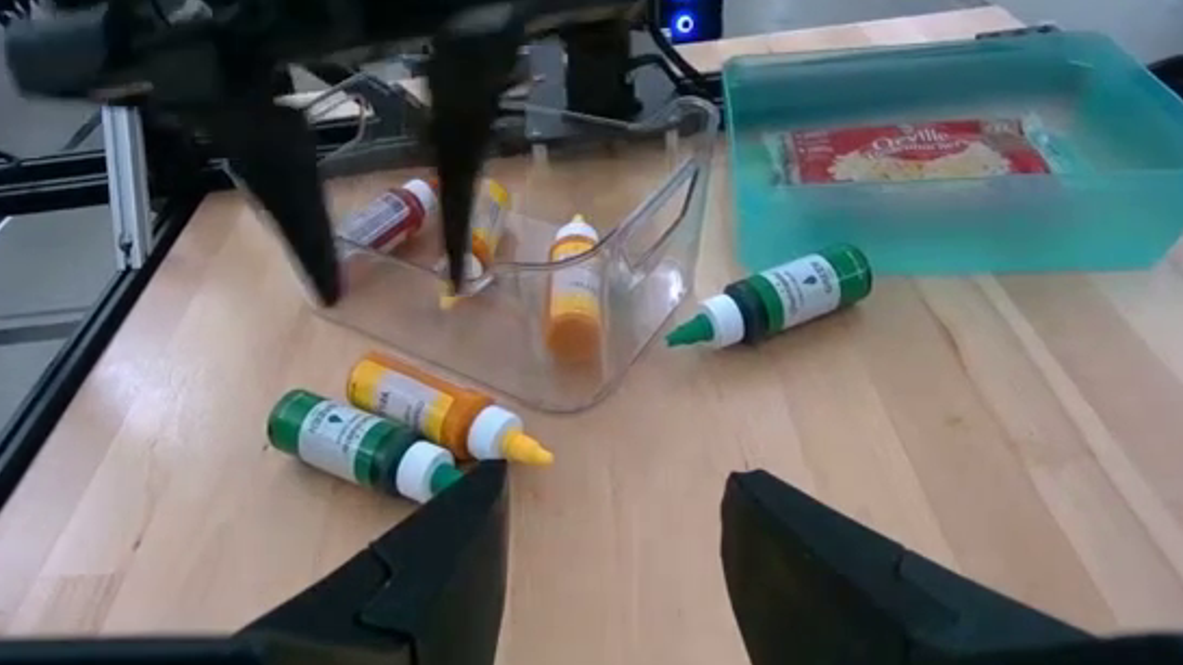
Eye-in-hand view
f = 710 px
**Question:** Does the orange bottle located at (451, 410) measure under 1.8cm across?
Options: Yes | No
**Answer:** No

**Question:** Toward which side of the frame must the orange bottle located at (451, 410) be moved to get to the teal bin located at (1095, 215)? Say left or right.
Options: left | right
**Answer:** right

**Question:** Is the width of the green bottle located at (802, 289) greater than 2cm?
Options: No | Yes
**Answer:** Yes

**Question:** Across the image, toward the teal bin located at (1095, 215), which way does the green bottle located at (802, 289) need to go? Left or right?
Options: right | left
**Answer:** right

